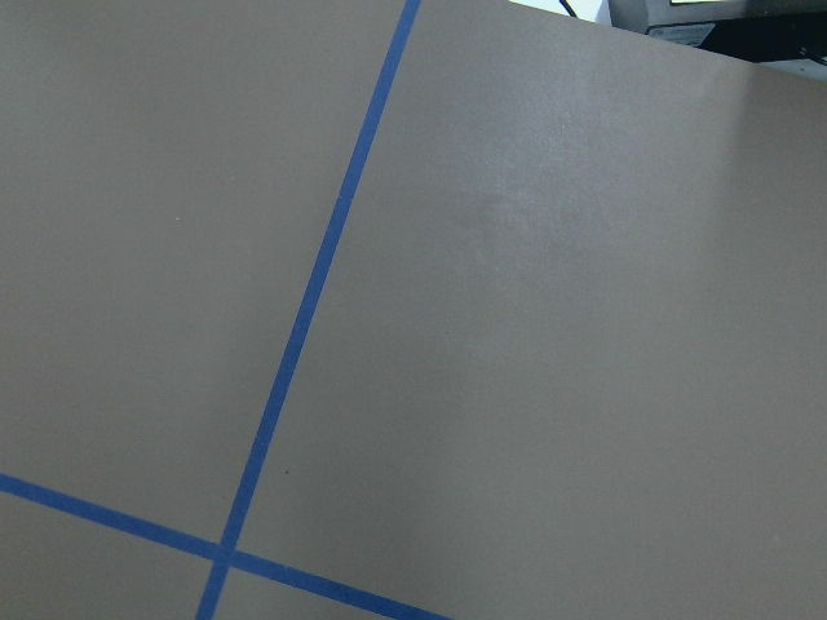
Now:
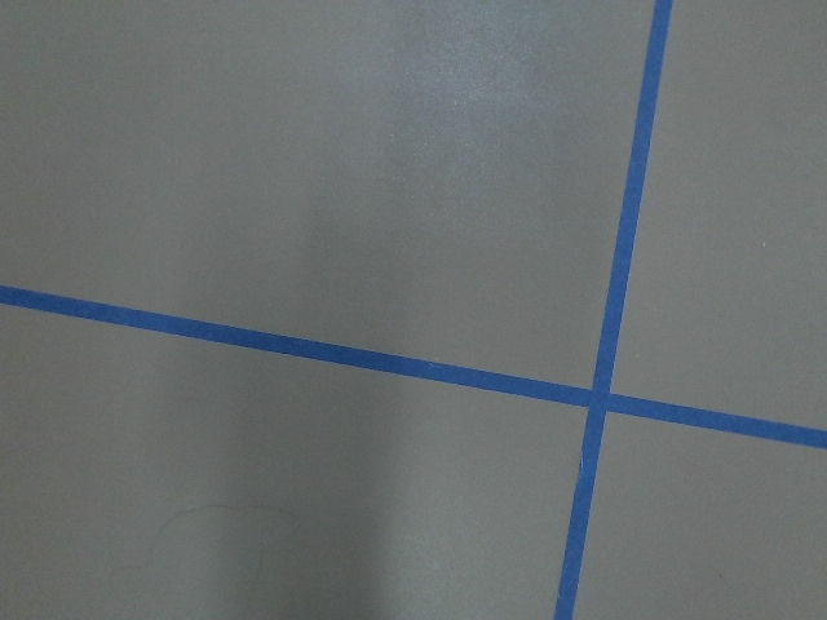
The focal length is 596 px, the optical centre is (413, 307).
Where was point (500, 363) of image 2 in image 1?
out of view
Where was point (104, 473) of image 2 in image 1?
out of view
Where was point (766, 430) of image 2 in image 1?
out of view
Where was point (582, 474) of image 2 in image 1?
out of view
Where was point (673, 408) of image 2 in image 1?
out of view
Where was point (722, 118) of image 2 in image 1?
out of view
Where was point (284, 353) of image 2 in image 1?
out of view
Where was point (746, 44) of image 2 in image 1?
out of view
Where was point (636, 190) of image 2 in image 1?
out of view
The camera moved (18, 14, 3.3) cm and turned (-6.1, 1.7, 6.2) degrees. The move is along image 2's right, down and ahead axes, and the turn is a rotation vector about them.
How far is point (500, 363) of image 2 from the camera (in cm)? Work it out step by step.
Same point in image 1: out of view, so can't triangulate
Estimated depth ≈ 33.7 cm
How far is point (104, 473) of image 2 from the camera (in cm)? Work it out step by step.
Same point in image 1: out of view, so can't triangulate
Estimated depth ≈ 33.3 cm
